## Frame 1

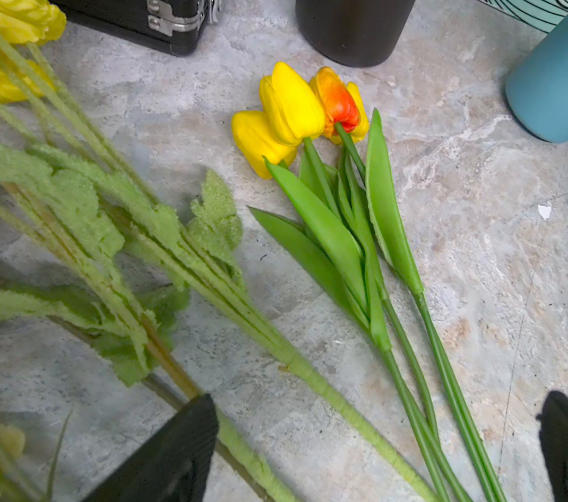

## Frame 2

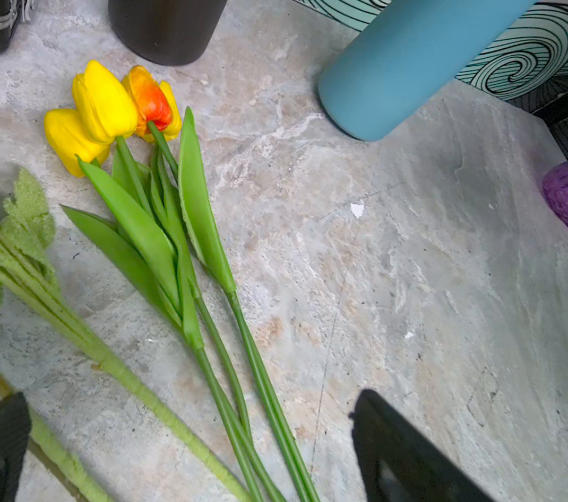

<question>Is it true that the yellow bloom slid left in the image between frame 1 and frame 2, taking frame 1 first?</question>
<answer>yes</answer>
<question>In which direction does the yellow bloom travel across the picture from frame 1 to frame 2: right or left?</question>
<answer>left</answer>
